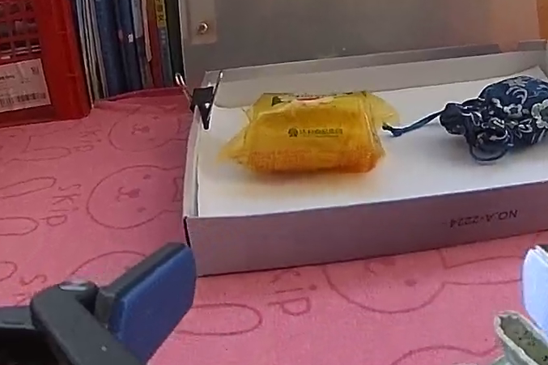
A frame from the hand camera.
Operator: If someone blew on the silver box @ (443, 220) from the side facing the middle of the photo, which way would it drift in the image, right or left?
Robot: right
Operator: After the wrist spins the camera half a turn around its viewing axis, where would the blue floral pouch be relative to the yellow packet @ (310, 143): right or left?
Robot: left
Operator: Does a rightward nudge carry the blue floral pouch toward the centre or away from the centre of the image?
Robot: away from the centre
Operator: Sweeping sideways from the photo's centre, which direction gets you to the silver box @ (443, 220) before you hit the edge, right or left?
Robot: right
